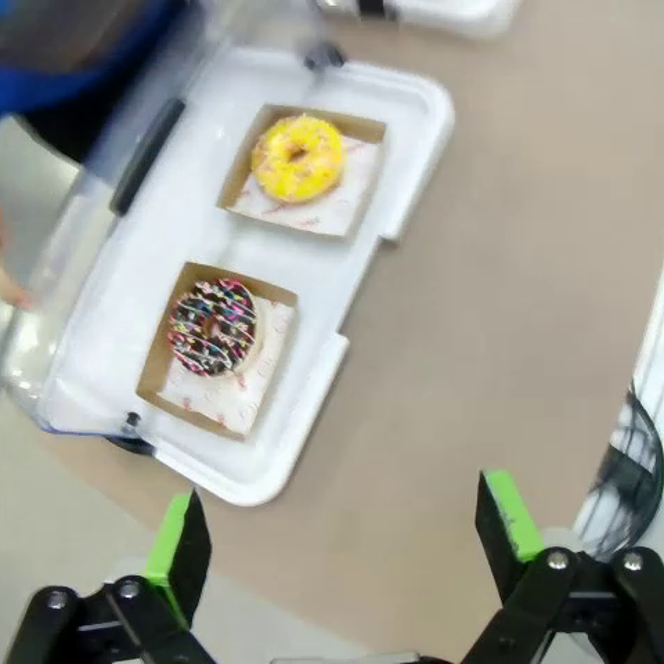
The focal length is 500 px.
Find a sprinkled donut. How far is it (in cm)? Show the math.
Position in the image: (216, 317)
Endpoints: (209, 281), (218, 375)
Size in pixels = √((218 − 209)² + (375 − 281)²) = 94 px
Real size ≈ 8.9 cm
Distance from the camera = focal length × real size / size in pixels = 500 × 8.9 / 94 = 47.3 cm
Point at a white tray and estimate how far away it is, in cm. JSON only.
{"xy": [173, 224], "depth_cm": 52.4}
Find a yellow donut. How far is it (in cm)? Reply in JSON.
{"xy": [299, 152], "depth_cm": 47.9}
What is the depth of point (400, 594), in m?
0.413
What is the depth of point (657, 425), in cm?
50.1
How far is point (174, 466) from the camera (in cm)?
45.5
